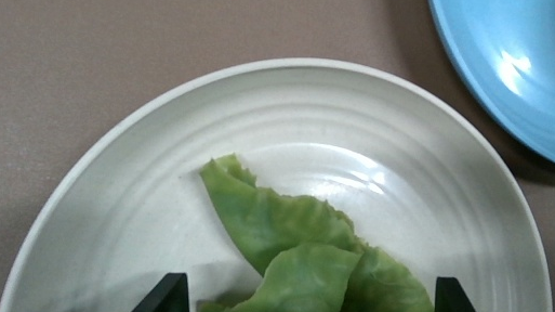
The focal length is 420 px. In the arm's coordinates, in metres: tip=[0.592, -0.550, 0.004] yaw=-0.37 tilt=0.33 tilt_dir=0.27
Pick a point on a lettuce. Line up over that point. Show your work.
Lettuce: at (303, 296)
Where the gripper would land: (312, 296)
Error right in the picture ≈ -0.008 m
Error up in the picture ≈ 0.006 m
Picture right, in the arm's axes = (cos(yaw), sin(yaw)) = (cos(-0.37), sin(-0.37)) = (0.932, -0.362)
Picture up, in the arm's axes = (-sin(yaw), cos(yaw)) = (0.362, 0.932)
Move = error right × picture right + error up × picture up = -0.008 × (0.932, -0.362) + 0.006 × (0.362, 0.932) = (-0.005, 0.008) m
Goal = tip + move = (0.592, -0.550) + (-0.005, 0.008) = (0.587, -0.542) m
Length of the move = √((-0.005)² + 0.008²) = 0.009 m
Lined up before moving (within 0.02 m)? 0.009 < 0.02, so yes
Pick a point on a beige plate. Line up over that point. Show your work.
Beige plate: at (130, 187)
Where the gripper would land: (312, 296)
Error right in the picture ≈ -0.064 m
Error up in the picture ≈ 0.044 m
Picture right, in the arm's axes = (cos(yaw), sin(yaw)) = (cos(-0.37), sin(-0.37)) = (0.932, -0.362)
Picture up, in the arm's axes = (-sin(yaw), cos(yaw)) = (0.362, 0.932)
Move = error right × picture right + error up × picture up = -0.064 × (0.932, -0.362) + 0.044 × (0.362, 0.932) = (-0.044, 0.064) m
Goal = tip + move = (0.592, -0.550) + (-0.044, 0.064) = (0.548, -0.486) m
Length of the move = √((-0.044)² + 0.064²) = 0.078 m
Lined up before moving (within 0.02 m)? 0.078 ≥ 0.02, so no
